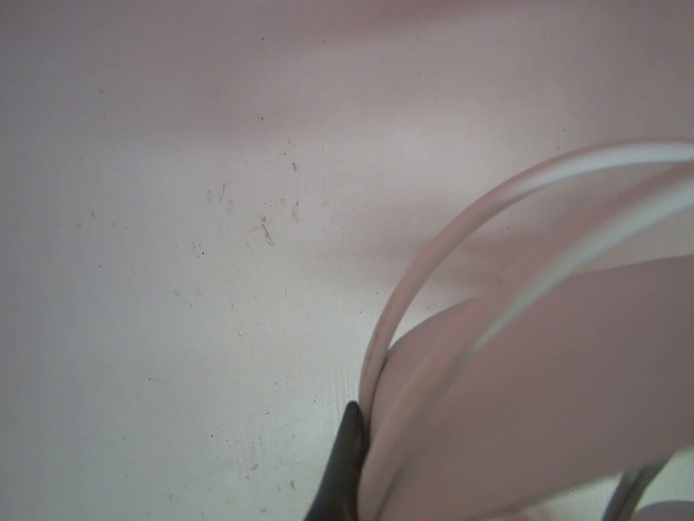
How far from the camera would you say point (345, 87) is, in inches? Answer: Close to 8.4 in.
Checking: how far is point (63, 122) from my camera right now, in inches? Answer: It's roughly 9.4 in from the lens.
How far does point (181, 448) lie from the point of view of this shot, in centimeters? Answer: 26.0 cm from the camera.
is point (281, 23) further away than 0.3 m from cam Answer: No.
